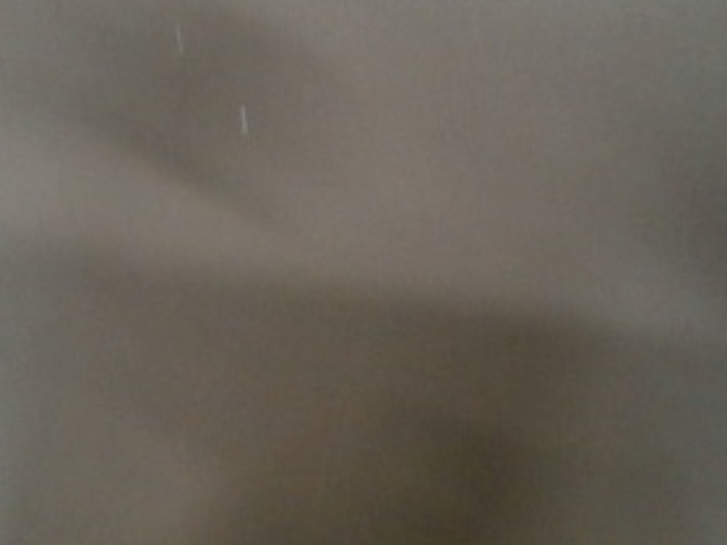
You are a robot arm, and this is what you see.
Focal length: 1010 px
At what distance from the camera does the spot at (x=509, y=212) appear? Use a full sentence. Measured from the camera, the spot at (x=509, y=212) is 0.263 m away.
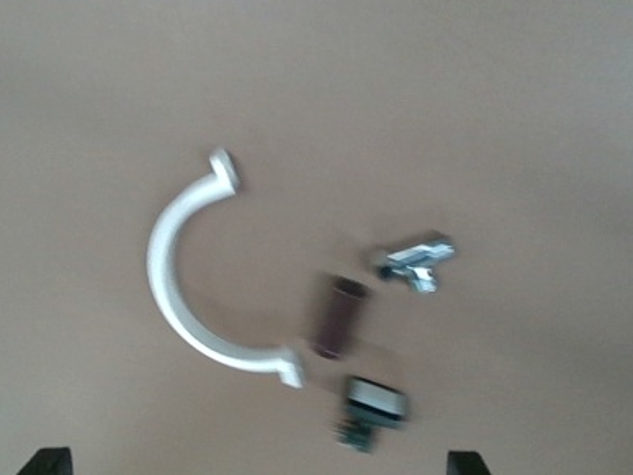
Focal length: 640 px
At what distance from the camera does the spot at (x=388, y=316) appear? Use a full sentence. Measured from the camera, the spot at (x=388, y=316) is 0.521 m away.
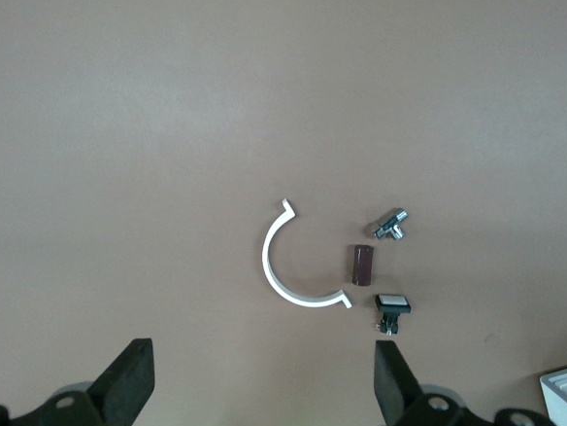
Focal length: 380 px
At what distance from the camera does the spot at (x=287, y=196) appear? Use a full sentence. Measured from the camera, the spot at (x=287, y=196) is 0.596 m away.
